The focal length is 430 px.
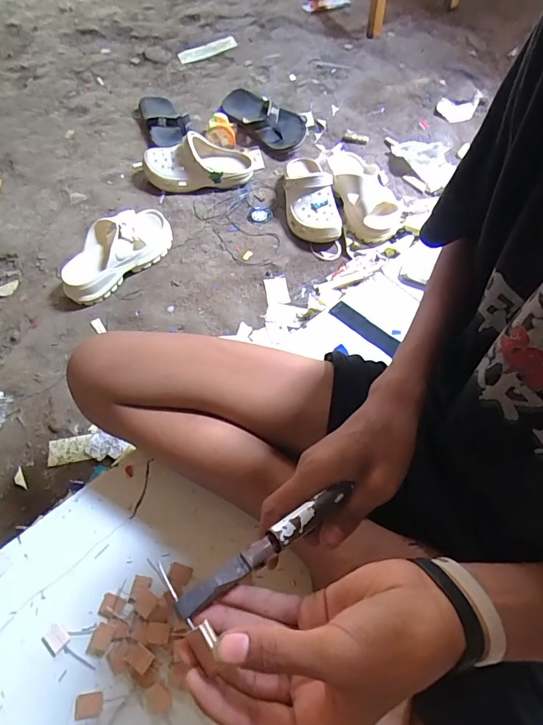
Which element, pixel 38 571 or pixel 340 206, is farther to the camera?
pixel 340 206

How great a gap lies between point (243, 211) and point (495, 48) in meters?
0.938

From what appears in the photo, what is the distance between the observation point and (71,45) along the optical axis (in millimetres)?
1275

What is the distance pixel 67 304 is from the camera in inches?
32.23

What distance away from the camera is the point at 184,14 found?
1279 millimetres

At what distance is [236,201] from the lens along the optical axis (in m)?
0.943

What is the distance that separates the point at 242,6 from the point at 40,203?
930mm

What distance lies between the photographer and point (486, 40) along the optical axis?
1.217 metres

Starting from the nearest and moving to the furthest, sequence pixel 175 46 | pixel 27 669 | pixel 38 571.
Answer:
pixel 27 669 → pixel 38 571 → pixel 175 46

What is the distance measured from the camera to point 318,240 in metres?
0.864

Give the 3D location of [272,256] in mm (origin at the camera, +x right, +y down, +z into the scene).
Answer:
(3, -216, 868)

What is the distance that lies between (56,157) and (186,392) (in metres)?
0.866

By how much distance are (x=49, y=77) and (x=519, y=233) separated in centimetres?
138.0

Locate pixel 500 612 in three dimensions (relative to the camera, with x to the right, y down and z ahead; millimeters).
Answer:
(135, 147, 252)

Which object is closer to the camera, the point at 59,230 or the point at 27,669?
the point at 27,669

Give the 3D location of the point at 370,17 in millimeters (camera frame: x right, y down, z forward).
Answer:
(278, -965, 1196)

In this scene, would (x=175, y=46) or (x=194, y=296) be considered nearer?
(x=194, y=296)

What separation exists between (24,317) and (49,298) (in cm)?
6.2

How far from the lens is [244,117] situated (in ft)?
3.415

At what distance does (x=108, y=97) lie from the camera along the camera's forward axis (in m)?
1.139

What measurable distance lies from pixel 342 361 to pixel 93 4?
5.428 ft

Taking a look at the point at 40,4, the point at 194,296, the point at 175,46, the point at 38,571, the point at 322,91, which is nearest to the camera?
the point at 38,571

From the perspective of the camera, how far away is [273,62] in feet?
3.809
